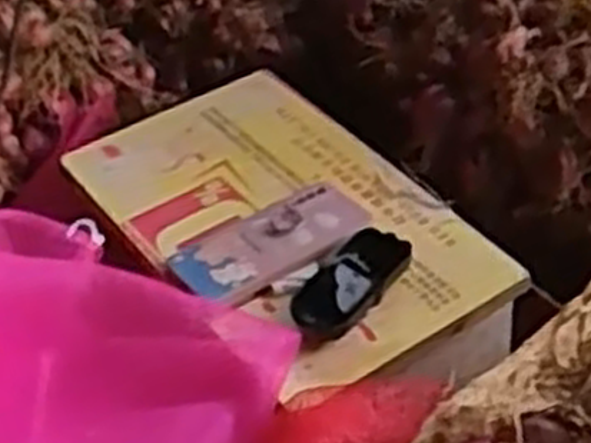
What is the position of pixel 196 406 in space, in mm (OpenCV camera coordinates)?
(-72, 135, 812)

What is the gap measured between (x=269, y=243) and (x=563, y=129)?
29.5cm

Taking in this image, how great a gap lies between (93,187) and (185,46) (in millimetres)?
288

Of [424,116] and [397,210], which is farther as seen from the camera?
[424,116]

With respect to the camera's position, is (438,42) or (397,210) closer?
(397,210)

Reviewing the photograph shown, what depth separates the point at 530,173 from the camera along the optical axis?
1.054 meters

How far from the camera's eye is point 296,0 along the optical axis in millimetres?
1431

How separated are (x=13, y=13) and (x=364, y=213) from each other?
1.421 feet

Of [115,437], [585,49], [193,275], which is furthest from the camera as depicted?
[585,49]

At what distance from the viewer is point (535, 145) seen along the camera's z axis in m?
1.037

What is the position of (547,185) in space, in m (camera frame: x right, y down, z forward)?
(0.238, -0.035, 1.051)

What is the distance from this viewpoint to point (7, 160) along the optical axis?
1166mm

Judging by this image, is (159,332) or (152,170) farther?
(152,170)

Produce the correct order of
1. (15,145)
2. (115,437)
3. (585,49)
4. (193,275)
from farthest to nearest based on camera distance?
(15,145) → (585,49) → (193,275) → (115,437)

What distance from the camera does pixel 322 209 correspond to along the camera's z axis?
0.979 metres

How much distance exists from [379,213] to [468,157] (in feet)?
0.485

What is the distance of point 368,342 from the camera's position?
871 mm

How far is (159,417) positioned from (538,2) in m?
0.573

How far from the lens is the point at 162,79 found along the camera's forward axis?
1.294m

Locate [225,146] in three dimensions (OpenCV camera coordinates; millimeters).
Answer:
(-67, -72, 1089)

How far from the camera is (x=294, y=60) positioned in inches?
49.94

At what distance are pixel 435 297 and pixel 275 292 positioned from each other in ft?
0.432

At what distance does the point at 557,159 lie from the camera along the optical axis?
3.403 feet
